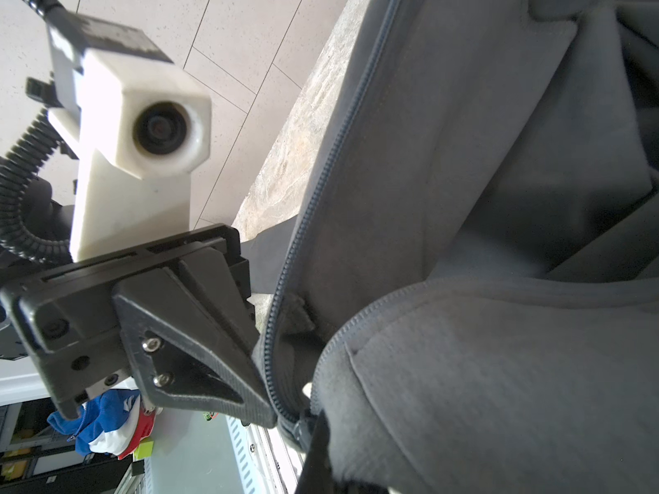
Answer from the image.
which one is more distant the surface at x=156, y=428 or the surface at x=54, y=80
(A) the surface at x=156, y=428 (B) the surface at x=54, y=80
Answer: A
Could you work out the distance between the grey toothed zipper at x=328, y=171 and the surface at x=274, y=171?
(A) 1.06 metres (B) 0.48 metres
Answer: B
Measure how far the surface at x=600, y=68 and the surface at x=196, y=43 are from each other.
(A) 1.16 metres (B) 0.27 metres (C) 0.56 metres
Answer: C
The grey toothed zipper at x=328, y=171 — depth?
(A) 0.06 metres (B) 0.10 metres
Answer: B
